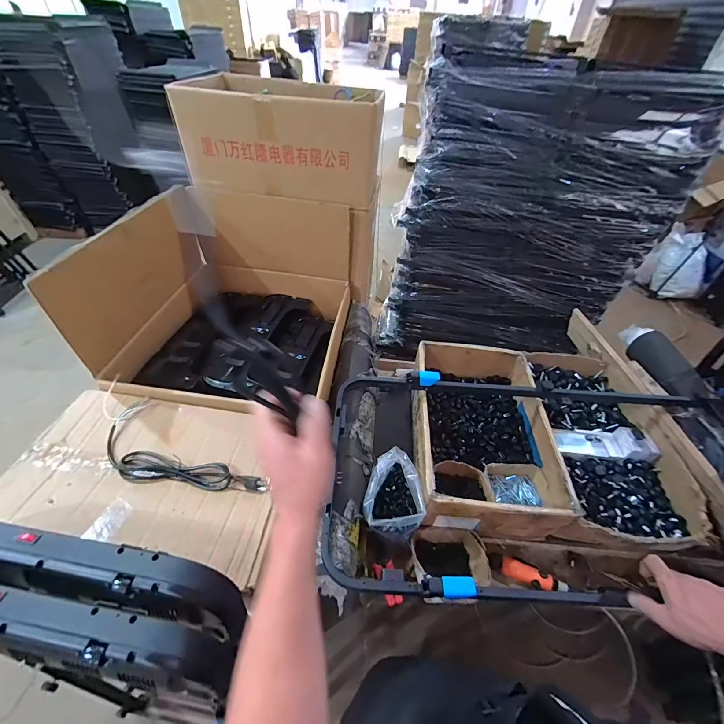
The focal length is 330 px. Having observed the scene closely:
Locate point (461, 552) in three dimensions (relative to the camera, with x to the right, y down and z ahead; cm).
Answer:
(25.0, 47.5, 83.0)

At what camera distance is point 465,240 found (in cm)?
158.7

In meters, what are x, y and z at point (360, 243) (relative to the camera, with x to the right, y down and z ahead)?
(-0.005, -0.398, 1.112)

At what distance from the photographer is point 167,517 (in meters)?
0.632

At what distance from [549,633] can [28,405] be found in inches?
109.02

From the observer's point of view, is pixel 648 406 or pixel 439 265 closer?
pixel 648 406

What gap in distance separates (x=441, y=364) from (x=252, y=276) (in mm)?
746

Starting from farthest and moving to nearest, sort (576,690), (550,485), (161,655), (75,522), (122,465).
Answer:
(576,690), (550,485), (122,465), (75,522), (161,655)

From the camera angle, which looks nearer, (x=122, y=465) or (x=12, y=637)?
(x=12, y=637)

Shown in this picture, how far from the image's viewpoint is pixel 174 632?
409 millimetres

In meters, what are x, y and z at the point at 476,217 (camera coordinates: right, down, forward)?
(0.516, -0.654, 1.498)

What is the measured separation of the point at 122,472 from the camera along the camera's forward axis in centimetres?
68.5

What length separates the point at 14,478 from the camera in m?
0.660

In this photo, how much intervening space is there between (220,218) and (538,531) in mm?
1262

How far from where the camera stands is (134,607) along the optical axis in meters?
0.420

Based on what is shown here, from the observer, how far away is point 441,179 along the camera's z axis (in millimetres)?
1414

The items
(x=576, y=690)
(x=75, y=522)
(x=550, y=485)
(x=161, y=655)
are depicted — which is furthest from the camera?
(x=576, y=690)

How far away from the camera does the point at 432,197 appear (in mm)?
1451

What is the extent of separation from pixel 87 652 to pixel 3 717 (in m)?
1.284

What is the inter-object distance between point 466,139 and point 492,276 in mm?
633

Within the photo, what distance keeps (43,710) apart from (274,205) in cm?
163.8

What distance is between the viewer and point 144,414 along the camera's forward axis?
30.17 inches

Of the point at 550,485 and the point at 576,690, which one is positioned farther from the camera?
the point at 576,690
